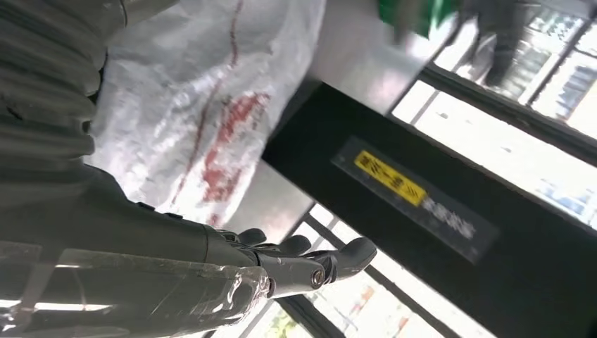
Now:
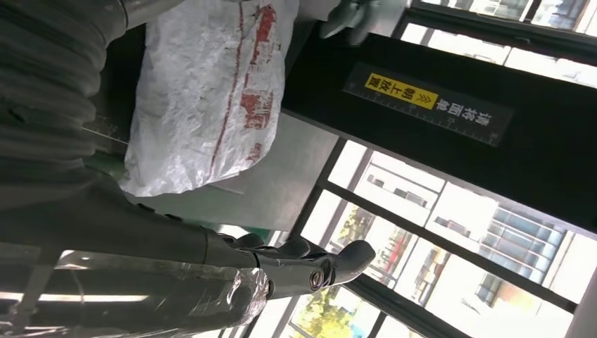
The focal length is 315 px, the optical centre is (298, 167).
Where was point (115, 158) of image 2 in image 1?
hidden
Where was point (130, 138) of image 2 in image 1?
hidden
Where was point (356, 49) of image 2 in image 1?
[352, 122]
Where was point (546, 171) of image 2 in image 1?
[522, 304]
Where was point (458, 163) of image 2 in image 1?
[433, 270]
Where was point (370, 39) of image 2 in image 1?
[370, 116]
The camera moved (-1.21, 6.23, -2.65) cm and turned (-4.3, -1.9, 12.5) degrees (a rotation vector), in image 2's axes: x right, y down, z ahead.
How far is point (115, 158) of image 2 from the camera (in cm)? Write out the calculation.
Match in image 1: hidden, so can't triangulate
Depth ≈ 32.5 cm
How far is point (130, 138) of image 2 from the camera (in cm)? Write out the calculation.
Match in image 1: hidden, so can't triangulate
Depth ≈ 31.3 cm
